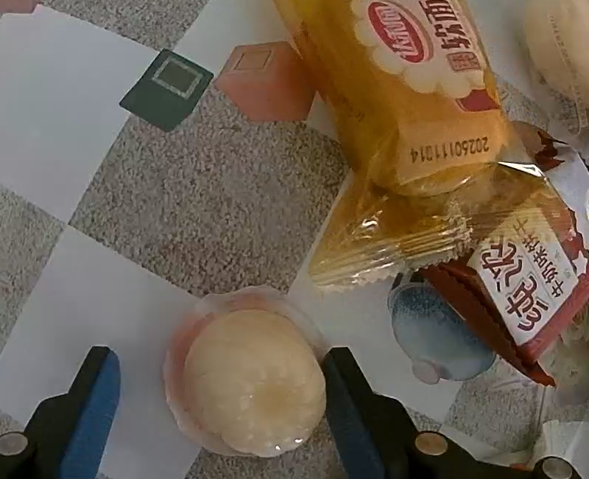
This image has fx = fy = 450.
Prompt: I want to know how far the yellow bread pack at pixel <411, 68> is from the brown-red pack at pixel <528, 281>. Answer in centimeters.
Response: 6.7 cm

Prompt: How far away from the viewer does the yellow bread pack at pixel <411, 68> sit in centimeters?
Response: 10.2 cm

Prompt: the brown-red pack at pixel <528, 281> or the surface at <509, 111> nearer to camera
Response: the brown-red pack at pixel <528, 281>

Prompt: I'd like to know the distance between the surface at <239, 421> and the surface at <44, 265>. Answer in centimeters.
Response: 7.3 cm

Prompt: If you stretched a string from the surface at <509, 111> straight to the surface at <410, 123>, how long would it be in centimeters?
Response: 7.6 cm

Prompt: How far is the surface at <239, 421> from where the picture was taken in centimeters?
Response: 9.5 cm

